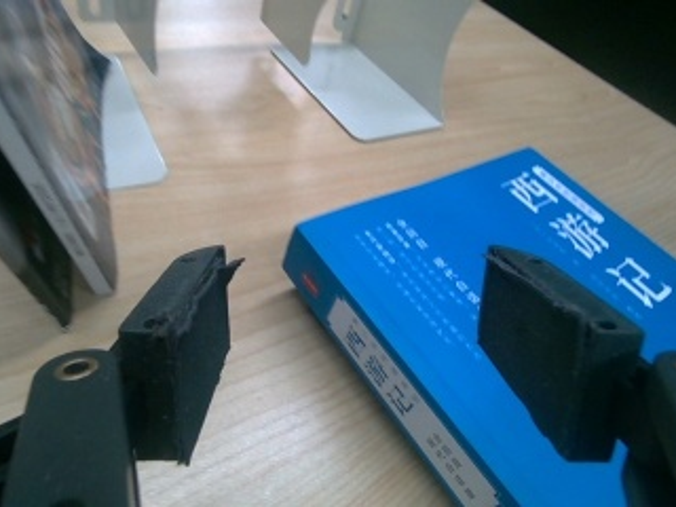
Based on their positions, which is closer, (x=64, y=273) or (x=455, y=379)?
(x=455, y=379)

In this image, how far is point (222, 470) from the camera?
16.1cm

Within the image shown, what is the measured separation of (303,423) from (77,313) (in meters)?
0.103

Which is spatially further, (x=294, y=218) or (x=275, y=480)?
(x=294, y=218)

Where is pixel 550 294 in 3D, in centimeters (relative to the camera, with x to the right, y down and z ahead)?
(3.6, 0.7, 8.0)

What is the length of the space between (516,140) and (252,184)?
0.767ft

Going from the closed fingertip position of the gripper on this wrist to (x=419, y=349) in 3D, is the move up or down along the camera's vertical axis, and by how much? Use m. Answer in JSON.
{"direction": "down", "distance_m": 0.026}

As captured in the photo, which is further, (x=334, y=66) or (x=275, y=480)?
(x=334, y=66)

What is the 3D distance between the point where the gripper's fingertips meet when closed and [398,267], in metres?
0.077

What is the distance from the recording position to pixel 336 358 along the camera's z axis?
0.669 feet

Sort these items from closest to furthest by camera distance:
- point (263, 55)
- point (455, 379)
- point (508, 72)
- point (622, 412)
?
point (622, 412) → point (455, 379) → point (263, 55) → point (508, 72)

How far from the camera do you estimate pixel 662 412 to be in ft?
0.198

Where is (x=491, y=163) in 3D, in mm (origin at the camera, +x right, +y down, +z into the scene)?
(85, -50, 260)

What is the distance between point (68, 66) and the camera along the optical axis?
0.734 ft

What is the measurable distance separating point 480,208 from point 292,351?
4.54 inches

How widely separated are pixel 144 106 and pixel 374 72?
198 millimetres

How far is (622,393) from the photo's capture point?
71 millimetres

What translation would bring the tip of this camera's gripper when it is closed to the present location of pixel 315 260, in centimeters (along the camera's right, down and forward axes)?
(-1.1, -0.4, 6.9)

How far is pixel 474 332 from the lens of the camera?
0.176m

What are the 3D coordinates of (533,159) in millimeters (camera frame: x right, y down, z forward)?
(114, -55, 275)

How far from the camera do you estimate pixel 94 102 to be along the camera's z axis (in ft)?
0.843

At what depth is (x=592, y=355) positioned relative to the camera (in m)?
0.070

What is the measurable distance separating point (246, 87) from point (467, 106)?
0.628ft

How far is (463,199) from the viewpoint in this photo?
0.231m

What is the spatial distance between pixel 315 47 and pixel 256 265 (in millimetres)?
253

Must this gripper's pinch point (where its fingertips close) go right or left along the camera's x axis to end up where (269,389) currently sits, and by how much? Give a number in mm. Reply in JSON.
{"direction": "left", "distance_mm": 30}

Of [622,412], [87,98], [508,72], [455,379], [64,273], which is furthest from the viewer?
[508,72]
